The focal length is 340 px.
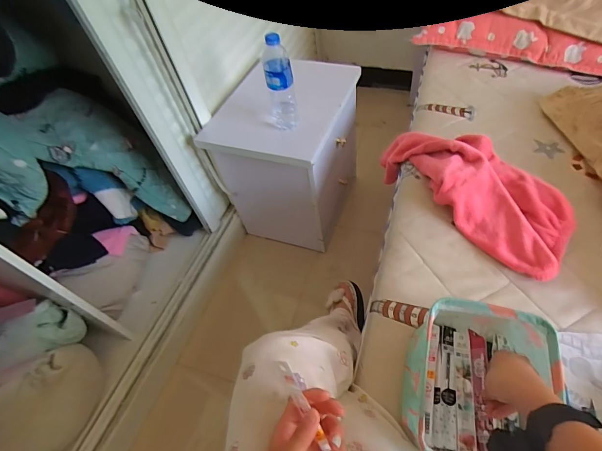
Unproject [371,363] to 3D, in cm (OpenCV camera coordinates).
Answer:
(11.7, 22.8, 56.0)

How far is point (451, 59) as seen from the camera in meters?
1.026

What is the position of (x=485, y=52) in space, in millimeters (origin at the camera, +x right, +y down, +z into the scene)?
(556, -521, 995)

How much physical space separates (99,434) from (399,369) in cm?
76.9

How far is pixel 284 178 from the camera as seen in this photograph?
0.936 m

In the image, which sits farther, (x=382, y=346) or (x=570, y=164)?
(x=570, y=164)

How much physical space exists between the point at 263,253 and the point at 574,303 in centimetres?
97.5

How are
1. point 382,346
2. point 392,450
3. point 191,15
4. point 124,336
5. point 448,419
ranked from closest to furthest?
1. point 392,450
2. point 448,419
3. point 382,346
4. point 191,15
5. point 124,336

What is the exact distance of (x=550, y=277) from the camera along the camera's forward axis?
0.565 meters

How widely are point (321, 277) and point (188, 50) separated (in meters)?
0.807

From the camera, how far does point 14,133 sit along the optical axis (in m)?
0.818

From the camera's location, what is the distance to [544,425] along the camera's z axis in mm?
317

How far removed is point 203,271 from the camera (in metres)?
1.089

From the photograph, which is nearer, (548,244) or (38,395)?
(548,244)

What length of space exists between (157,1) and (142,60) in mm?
124

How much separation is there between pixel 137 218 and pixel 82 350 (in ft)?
1.290

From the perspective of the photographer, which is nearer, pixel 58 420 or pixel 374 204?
pixel 58 420

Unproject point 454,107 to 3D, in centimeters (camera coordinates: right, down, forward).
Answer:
(42.1, -32.1, 90.8)

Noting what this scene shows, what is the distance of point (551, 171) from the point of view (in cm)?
74.1

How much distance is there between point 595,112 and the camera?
0.733 m

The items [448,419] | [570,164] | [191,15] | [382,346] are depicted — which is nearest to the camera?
[448,419]

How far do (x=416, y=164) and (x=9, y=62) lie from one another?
2.782ft

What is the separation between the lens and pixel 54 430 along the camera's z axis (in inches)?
31.25
